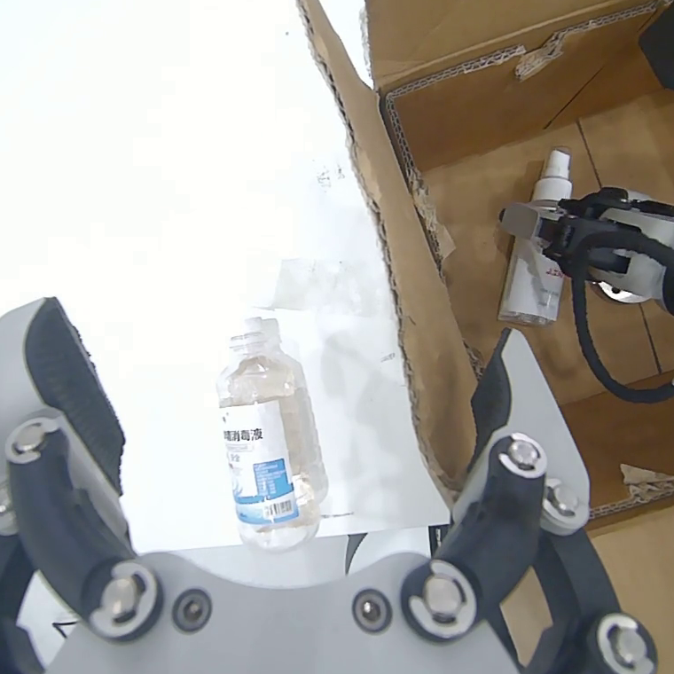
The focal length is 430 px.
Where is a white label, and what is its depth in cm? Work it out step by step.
Pixel: (262, 488)
Opposite edges: (249, 405), (269, 523)
Size in the image = sqrt((269 - 249)**2 + (523 - 405)**2) = 120 px
Actual size ~ 9.0 cm
Depth = focal length * actual size / size in the image = 430 * 9.0 / 120 = 32.2 cm
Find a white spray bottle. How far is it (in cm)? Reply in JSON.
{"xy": [534, 283], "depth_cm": 31.5}
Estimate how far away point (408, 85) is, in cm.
21.7
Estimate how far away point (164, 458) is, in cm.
39.4
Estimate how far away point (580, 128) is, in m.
0.34
